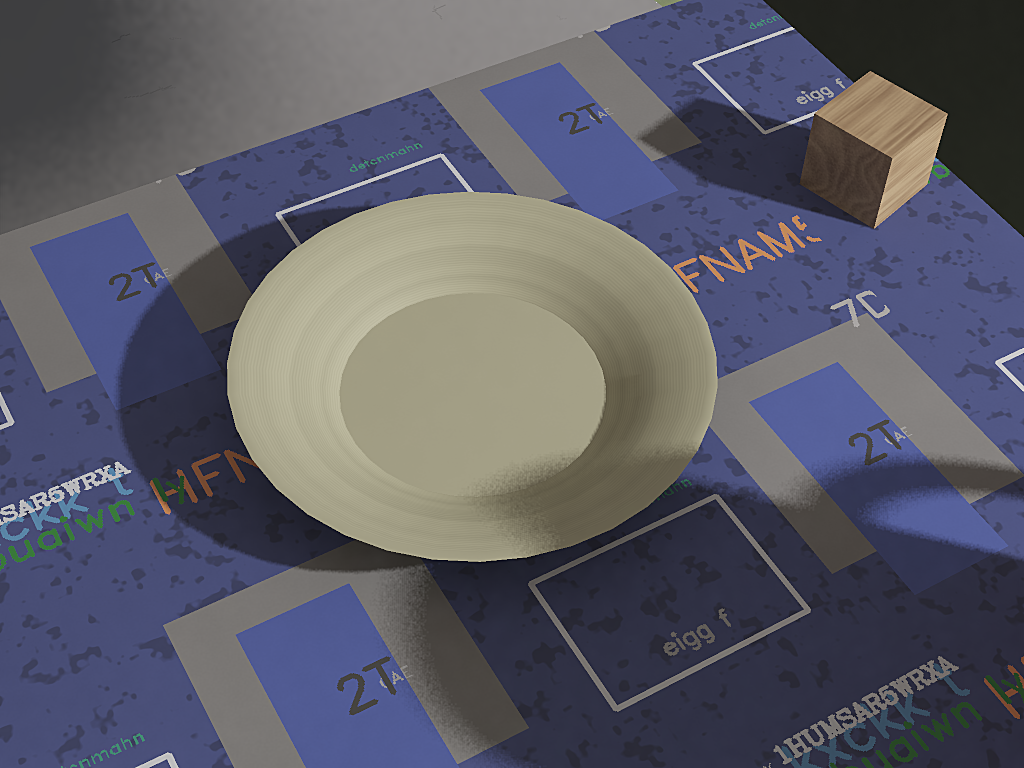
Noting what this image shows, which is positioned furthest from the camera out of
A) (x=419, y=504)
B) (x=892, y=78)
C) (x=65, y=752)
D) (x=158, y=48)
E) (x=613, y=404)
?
(x=892, y=78)

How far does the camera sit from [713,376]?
458 millimetres

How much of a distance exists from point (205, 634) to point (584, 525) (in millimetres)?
104

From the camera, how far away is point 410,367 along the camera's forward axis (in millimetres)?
477

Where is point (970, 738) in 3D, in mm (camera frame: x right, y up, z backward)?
(117, -90, -405)

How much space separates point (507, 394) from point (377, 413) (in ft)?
0.13

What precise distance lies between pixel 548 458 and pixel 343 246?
9.7 centimetres

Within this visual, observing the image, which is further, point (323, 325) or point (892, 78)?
point (892, 78)

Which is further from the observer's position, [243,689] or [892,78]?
[892,78]

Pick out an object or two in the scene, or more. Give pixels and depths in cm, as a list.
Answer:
- cube (872, 148): 50.6 cm

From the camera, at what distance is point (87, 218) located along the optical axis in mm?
522

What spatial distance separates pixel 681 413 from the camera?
0.45m

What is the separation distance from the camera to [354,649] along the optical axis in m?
0.42

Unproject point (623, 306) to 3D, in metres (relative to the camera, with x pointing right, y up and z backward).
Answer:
(0.034, 0.024, -0.485)

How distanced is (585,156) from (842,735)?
22.7cm

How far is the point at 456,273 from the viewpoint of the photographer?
49.8cm

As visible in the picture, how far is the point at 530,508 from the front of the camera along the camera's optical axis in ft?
1.43

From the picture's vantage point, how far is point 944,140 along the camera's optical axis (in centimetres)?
99.7
